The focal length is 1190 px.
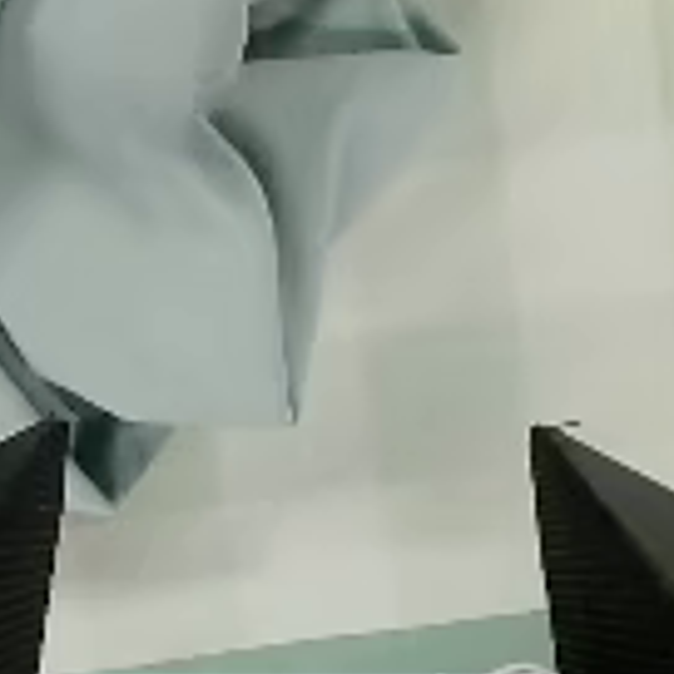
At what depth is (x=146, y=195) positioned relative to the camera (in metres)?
0.268

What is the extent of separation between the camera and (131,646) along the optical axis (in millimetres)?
310

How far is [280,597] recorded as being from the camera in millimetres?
308

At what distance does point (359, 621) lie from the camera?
0.309 meters

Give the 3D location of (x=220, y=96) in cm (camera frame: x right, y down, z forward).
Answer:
(-2.7, -5.5, 26.9)

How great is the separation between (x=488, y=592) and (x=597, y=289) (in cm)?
8.2

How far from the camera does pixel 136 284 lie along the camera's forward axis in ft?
0.896

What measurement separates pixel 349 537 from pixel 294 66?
0.389ft

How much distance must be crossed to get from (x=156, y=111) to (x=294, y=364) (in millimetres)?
69

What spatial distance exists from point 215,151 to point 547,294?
0.089 m

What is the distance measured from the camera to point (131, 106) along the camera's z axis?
26.5 centimetres

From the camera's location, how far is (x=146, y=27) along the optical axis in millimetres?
261

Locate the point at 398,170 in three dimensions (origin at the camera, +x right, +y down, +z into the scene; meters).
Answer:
(0.015, -0.040, 0.284)

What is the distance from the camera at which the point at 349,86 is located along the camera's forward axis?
0.273m

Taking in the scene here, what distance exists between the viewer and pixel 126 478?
0.299 meters

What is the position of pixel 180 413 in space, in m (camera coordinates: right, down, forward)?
(-0.037, 0.018, 0.282)

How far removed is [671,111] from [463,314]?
69 mm

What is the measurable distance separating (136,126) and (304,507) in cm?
10.5
